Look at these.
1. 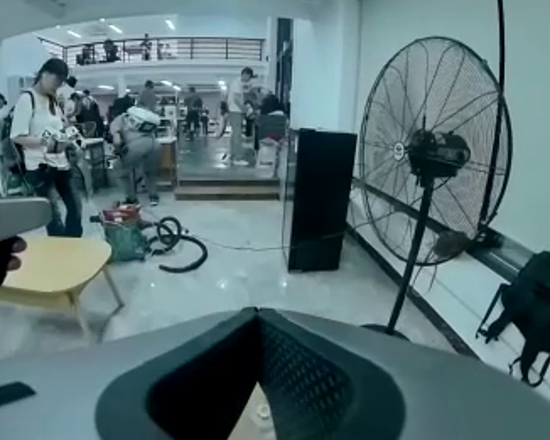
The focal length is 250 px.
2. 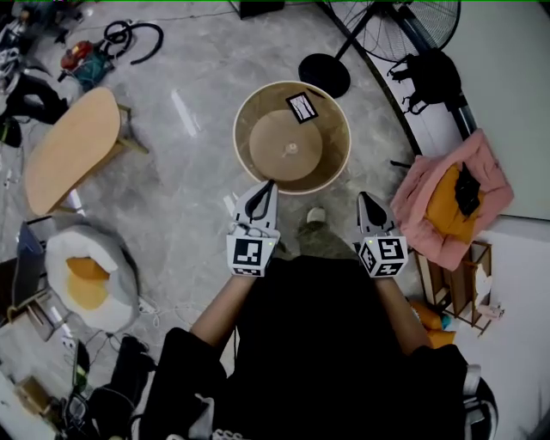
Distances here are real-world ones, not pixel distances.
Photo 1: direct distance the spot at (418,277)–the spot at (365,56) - 2.27 m.
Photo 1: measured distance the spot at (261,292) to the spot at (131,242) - 1.12 m.
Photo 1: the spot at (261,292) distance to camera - 1.78 m.
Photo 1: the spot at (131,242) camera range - 1.91 m.
